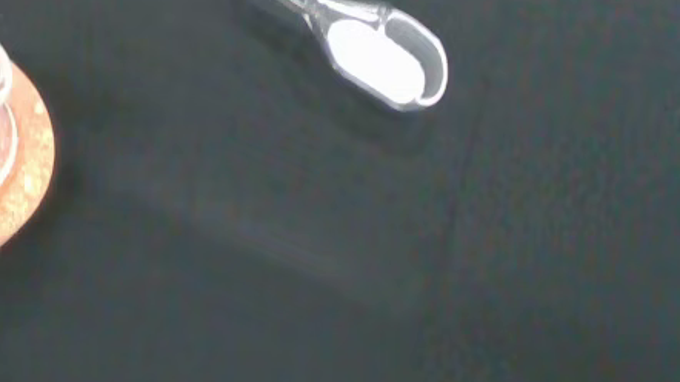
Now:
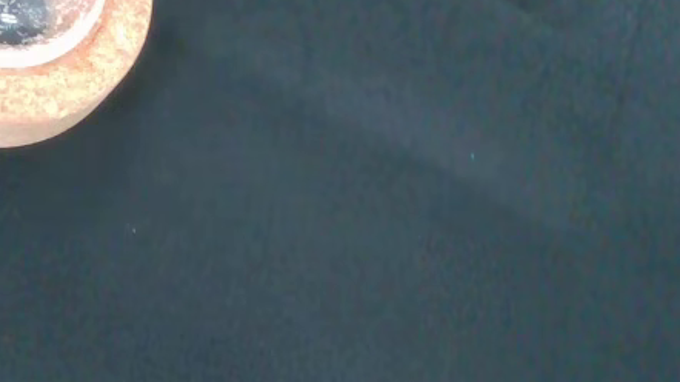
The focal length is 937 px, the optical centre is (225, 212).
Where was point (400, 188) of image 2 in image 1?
[268, 293]
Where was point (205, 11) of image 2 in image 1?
[104, 155]
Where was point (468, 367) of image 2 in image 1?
out of view
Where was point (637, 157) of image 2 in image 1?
[470, 262]
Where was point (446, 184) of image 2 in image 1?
[307, 288]
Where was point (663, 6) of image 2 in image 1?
[492, 136]
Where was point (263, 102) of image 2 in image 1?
[152, 226]
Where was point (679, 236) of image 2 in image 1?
[507, 326]
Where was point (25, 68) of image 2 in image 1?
out of view
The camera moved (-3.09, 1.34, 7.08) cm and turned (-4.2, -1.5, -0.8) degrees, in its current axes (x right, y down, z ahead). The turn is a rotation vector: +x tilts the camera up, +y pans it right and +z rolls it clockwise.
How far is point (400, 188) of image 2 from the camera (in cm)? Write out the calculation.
Same point in image 1: (268, 293)
Lens distortion: small
Corrected for the turn = (268, 293) rotated by (4.2, 1.5, 0.8) degrees = (292, 225)
Parallax in x = 292 - 400 = -108 px
Pixels from centre = 292 - 225 = 67 px
Depth = (focal length × move right - pixels from centre × move ahead) / parallax = (937 × (-3.09) - 67 × 7.08) / (-108) = (-2895.33 - 474.36) / (-108) = -3369.69 / (-108) = 31.2 cm
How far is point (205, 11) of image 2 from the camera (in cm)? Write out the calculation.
Same point in image 1: (104, 155)
Lens distortion: small
Corrected for the turn = (104, 155) rotated by (4.2, 1.5, 0.8) degrees = (129, 84)
Parallax in x = 129 - 205 = -76 px
Pixels from centre = 129 - 225 = -96 px
Depth = (focal length × move right - pixels from centre × move ahead) / parallax = (937 × (-3.09) - (-96) × 7.08) / (-76) = (-2895.33 - (-679.68)) / (-76) = -2215.65 / (-76) = 29.2 cm
